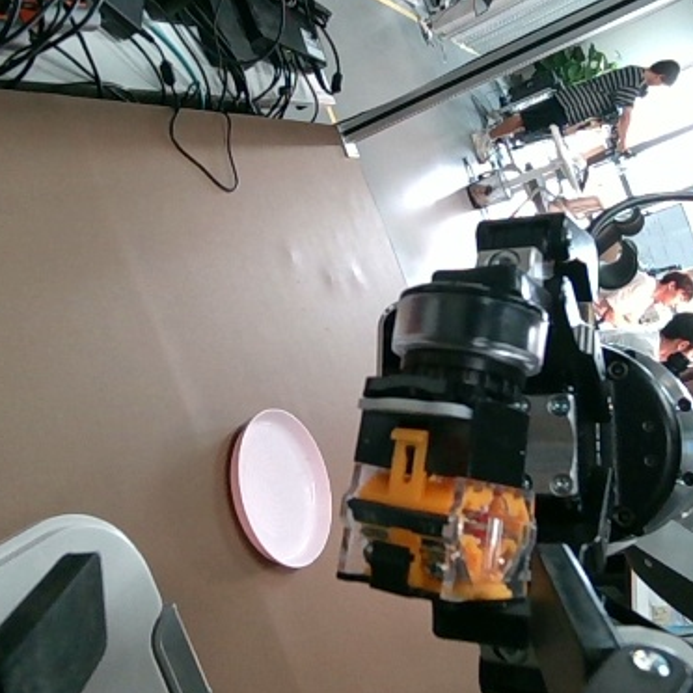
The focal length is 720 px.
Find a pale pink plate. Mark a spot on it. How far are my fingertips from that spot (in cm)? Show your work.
Where the fingertips would meet: pixel (322, 564), depth: about 16.4 cm
Pale pink plate: pixel (276, 474), depth: about 86.6 cm
Forward = object depth - fingertip depth = 86.6 - 16.4 = 70.2 cm
Right of the fingertips: about -9.9 cm
Down from the fingertips: about 15.7 cm
Straight-line distance = sqrt(forward^2 + right^2 + down^2) = sqrt(70.2^2 + (-9.9)^2 + 15.7^2) = 72.6 cm
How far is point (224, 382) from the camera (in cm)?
85.0
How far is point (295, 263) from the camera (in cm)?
110.9
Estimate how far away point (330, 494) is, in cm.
93.9
